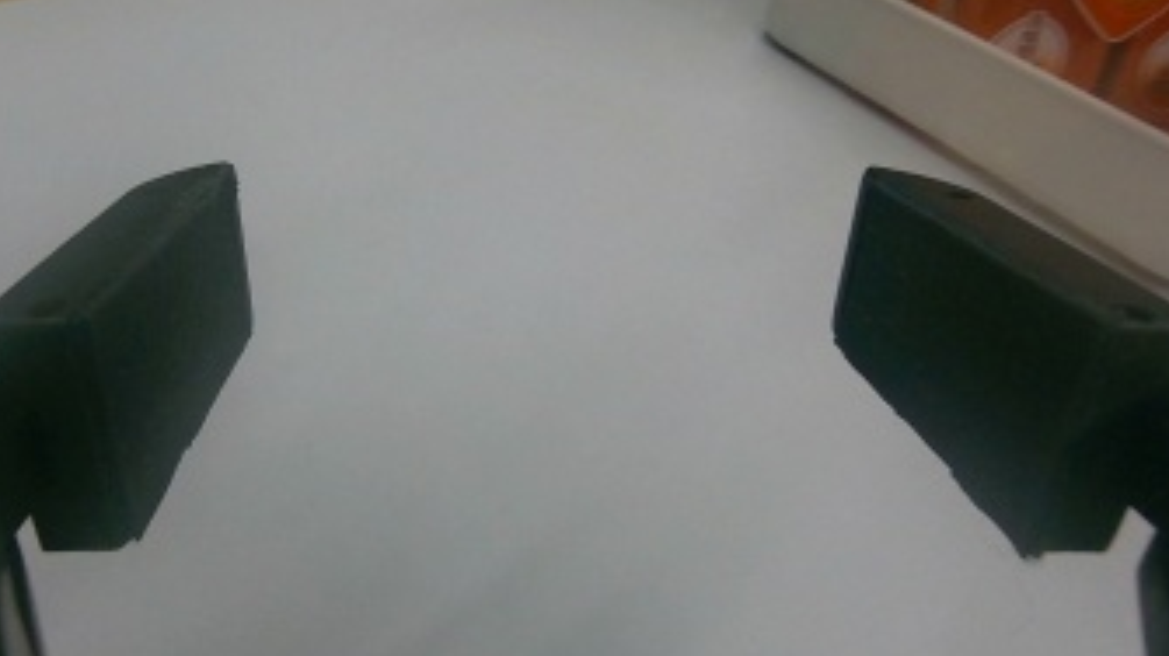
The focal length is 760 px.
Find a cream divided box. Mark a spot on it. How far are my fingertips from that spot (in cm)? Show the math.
Where the fingertips would meet: pixel (528, 212), depth ≈ 10.8 cm
Cream divided box: pixel (1135, 190), depth ≈ 26.9 cm
Ahead = object depth - fingertip depth = 26.9 - 10.8 = 16.1 cm
Right of the fingertips ≈ 22.5 cm
Down from the fingertips ≈ -1.5 cm
Total distance = √(ahead² + right² + down²) = √(16.1² + 22.5² + (-1.5)²) = 27.7 cm
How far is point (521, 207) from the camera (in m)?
0.270
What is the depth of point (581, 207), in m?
0.275
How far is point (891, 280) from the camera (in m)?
0.094
